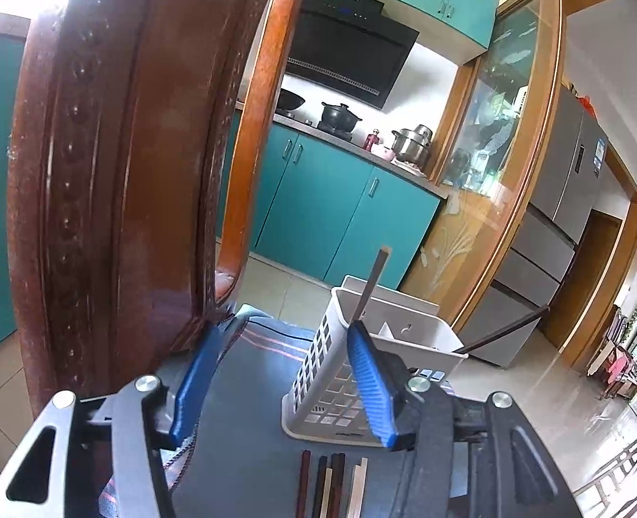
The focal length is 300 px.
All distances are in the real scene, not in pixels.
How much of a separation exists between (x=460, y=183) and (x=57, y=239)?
1.650m

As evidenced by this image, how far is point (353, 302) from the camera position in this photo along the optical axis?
28.1cm

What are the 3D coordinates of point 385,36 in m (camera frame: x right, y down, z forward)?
(0.447, -1.305, 1.366)

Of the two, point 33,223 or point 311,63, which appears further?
point 311,63

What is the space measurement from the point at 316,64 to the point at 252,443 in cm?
198.4

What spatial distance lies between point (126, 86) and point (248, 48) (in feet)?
0.455

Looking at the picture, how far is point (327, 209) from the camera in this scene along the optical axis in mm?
1547

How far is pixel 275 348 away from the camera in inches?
14.84

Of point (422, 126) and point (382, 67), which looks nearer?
point (382, 67)

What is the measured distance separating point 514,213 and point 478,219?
239mm

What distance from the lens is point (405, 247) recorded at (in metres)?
1.609

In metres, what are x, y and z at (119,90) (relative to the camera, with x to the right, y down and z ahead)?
(-0.072, -0.064, 0.079)

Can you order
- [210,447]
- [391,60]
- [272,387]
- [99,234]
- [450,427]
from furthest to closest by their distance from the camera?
[391,60] > [272,387] > [210,447] > [99,234] > [450,427]

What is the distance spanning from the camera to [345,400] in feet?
0.846

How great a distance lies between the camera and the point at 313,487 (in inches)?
8.75

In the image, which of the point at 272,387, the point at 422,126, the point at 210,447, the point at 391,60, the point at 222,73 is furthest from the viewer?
the point at 422,126

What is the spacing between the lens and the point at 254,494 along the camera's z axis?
0.193 meters

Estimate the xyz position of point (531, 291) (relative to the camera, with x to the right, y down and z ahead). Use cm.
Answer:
(136.1, 20.7, 151.1)

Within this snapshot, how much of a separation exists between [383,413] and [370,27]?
1.923m

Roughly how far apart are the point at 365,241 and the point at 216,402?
141.1 cm

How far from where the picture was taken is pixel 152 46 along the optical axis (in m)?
0.086

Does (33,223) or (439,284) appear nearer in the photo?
(33,223)

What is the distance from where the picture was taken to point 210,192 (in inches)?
8.00
